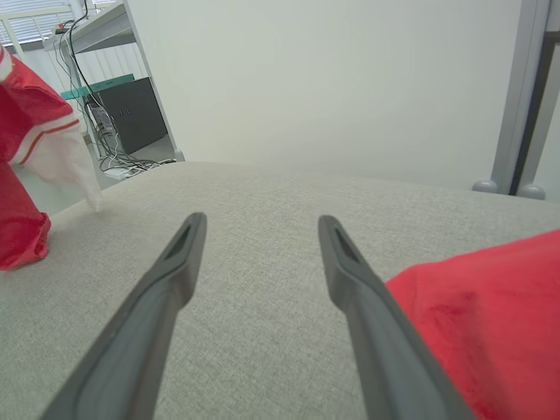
The z-distance from the camera to the computer case @ (133, 112) is 188cm.
Of the spot at (514, 146) and the spot at (413, 169), the camera is farther from the spot at (413, 169).
Comparing the spot at (370, 159) and the spot at (536, 198), the more distant object is the spot at (370, 159).
As far as I can tell, the spot at (314, 263) is 23cm from the camera.
The spot at (324, 160) lies at roughly 72cm from the camera.
